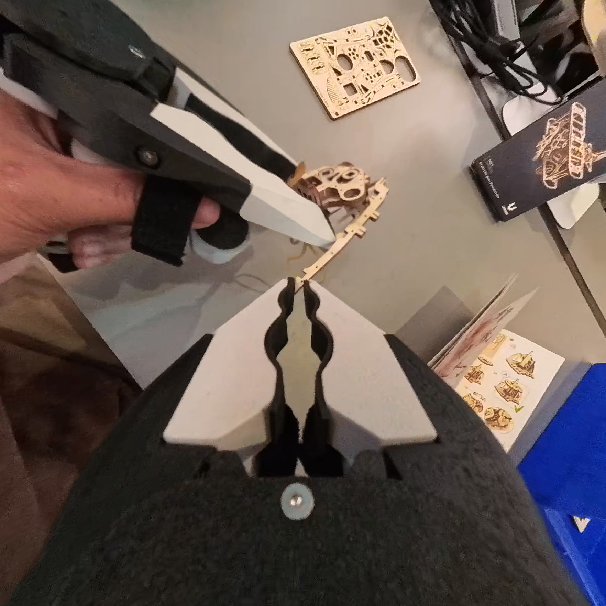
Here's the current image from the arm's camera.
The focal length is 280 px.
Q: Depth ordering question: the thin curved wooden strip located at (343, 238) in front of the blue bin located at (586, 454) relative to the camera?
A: Yes.
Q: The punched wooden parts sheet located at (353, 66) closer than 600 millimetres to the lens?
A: Yes.
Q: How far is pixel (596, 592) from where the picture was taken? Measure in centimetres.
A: It's about 29.9 centimetres away.
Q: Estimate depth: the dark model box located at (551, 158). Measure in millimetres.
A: Depth: 346 millimetres.
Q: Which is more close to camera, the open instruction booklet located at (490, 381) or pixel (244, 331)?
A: pixel (244, 331)
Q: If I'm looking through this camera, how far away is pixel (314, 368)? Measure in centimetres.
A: Estimated at 27.4 centimetres.
